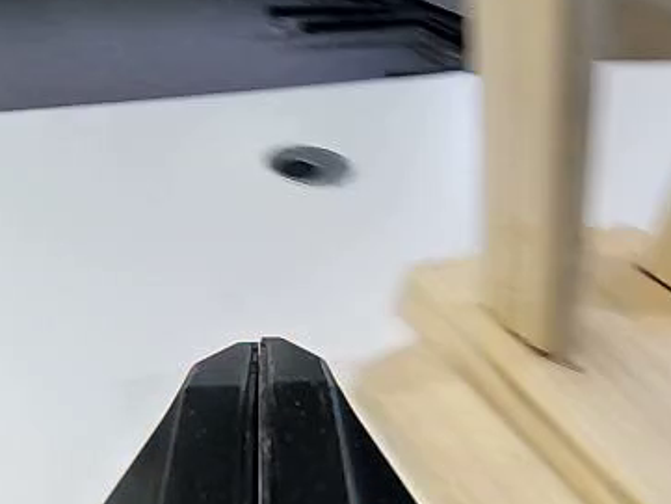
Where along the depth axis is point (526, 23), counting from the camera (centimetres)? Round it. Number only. 17
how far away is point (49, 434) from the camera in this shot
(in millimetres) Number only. 194
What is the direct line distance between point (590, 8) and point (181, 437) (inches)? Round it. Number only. 6
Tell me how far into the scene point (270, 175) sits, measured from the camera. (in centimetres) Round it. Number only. 38
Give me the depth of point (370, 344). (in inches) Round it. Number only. 10
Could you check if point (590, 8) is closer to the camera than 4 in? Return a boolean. false
